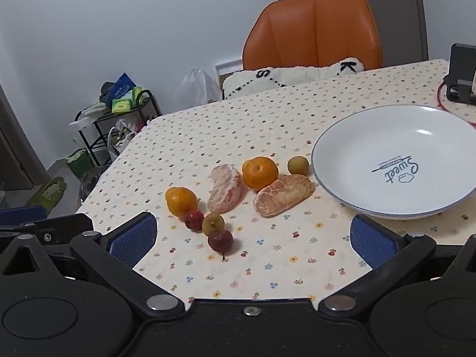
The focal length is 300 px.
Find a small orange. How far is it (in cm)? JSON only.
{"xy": [260, 172], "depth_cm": 35.9}
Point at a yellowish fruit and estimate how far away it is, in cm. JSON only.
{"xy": [298, 165], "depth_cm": 37.2}
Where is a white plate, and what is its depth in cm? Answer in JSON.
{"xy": [388, 161], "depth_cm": 34.4}
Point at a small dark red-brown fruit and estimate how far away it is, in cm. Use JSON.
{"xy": [221, 240], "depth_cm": 29.9}
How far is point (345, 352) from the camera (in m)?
0.042
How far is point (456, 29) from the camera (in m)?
1.185
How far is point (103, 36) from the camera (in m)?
1.869
